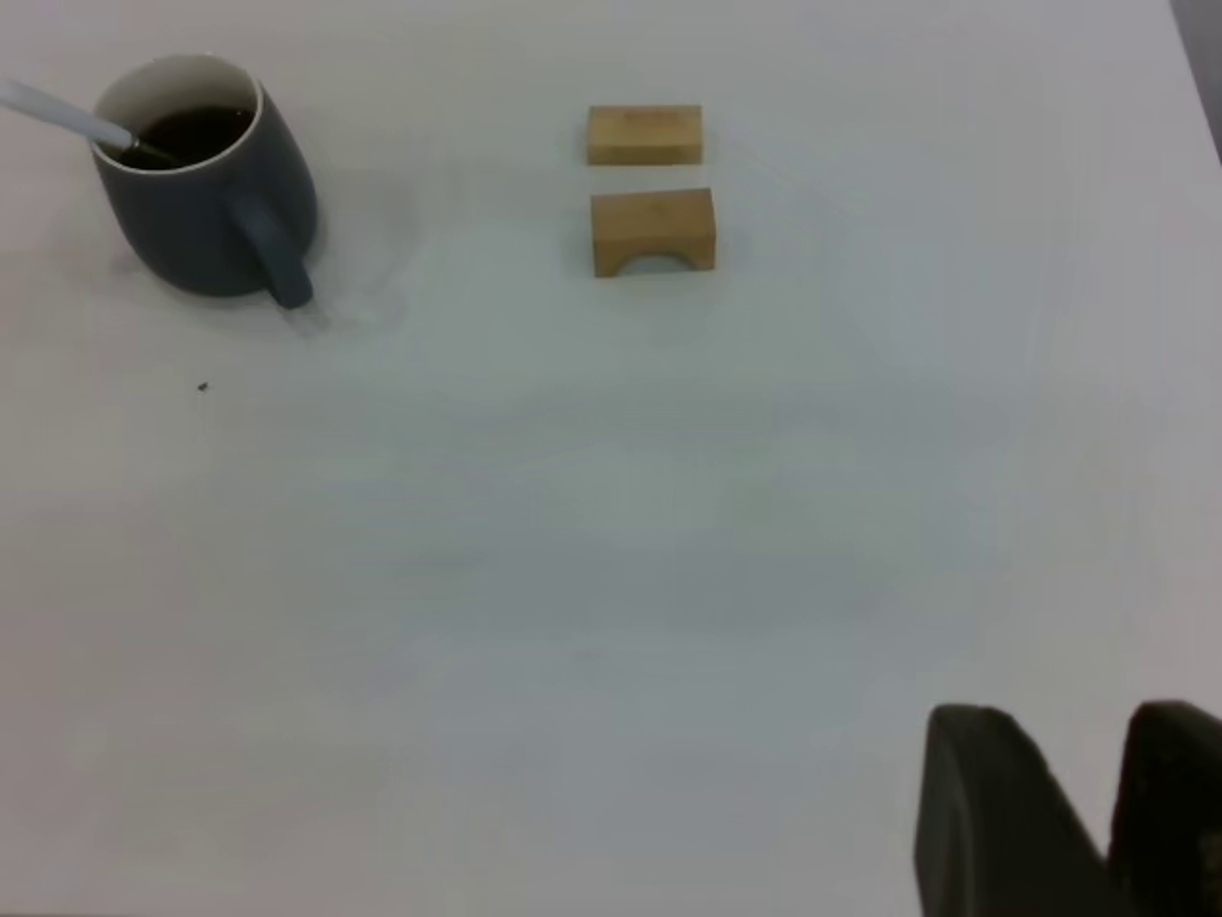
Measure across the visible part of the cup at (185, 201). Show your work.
Real size ≈ 9.2 cm
Endpoints: (123, 229), (299, 151)
Size in the image = √((299 - 123)² + (229 - 151)²) = 193 px
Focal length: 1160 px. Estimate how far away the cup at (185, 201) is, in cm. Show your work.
Depth = focal length · real size / size in the image = 1160 · 9.2 / 193 = 55.3 cm
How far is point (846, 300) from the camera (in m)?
0.590
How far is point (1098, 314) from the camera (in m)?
0.586
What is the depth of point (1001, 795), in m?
0.101
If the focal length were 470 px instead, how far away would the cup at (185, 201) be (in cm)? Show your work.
Depth = focal length · real size / size in the image = 470 · 9.2 / 193 = 22.4 cm
